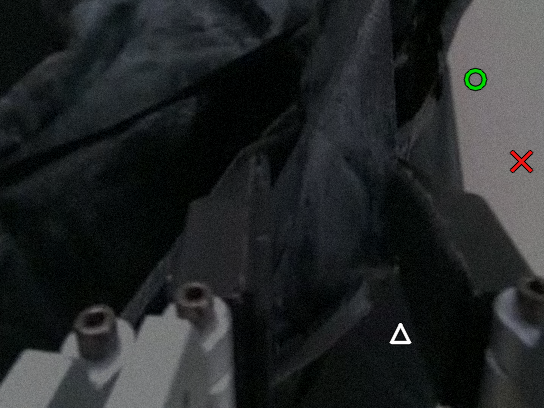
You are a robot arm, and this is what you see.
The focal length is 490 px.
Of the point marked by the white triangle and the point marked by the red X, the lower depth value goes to the point marked by the white triangle.
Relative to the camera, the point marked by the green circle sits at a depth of 0.359m.
